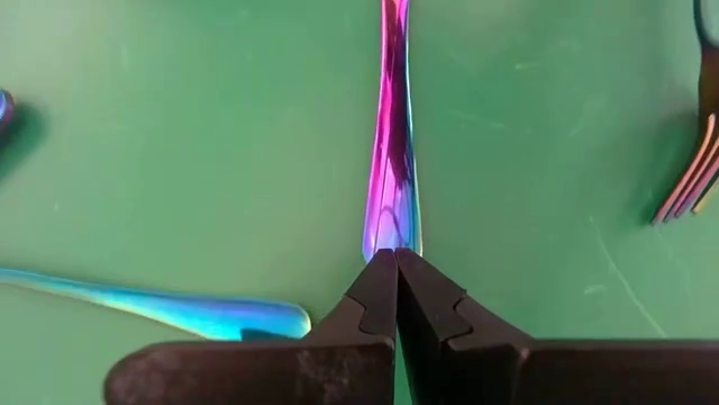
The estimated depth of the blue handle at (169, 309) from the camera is 0.12 m.
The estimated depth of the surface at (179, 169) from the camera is 0.13 m.
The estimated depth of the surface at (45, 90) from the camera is 0.13 m.
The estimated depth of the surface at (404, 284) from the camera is 0.08 m.
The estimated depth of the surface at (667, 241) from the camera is 0.12 m.
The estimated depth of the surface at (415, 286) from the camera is 0.08 m.
